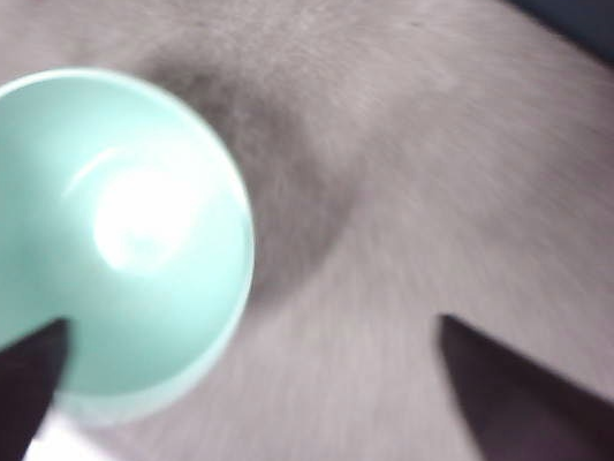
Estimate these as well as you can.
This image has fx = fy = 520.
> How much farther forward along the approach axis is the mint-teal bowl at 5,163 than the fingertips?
Approx. 84 millimeters.
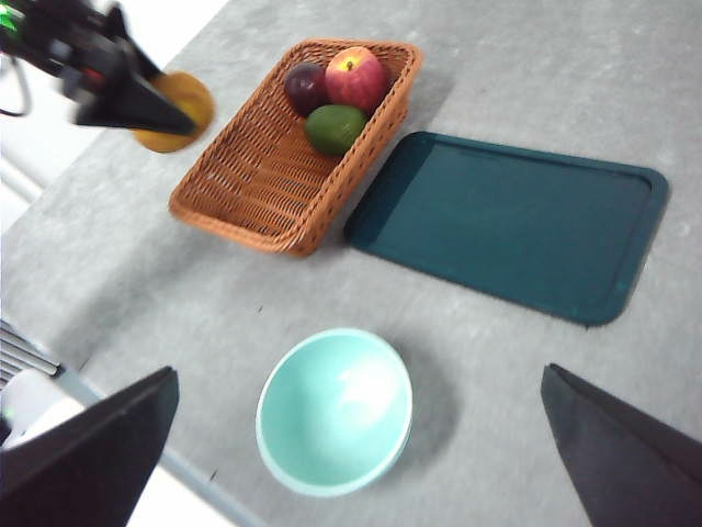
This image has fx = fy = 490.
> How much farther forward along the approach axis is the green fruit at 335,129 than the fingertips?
Approx. 435 millimeters.
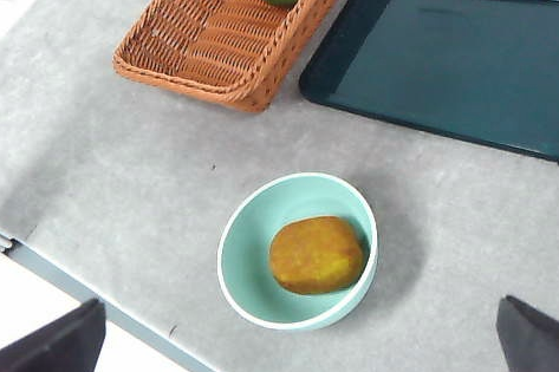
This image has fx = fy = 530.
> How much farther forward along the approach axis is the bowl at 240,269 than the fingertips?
Approx. 250 millimeters.
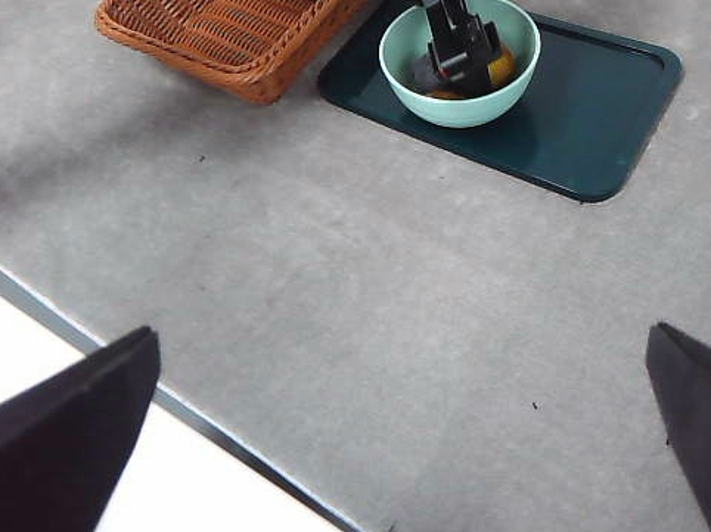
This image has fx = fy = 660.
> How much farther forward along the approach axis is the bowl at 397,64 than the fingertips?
Approx. 411 millimeters.
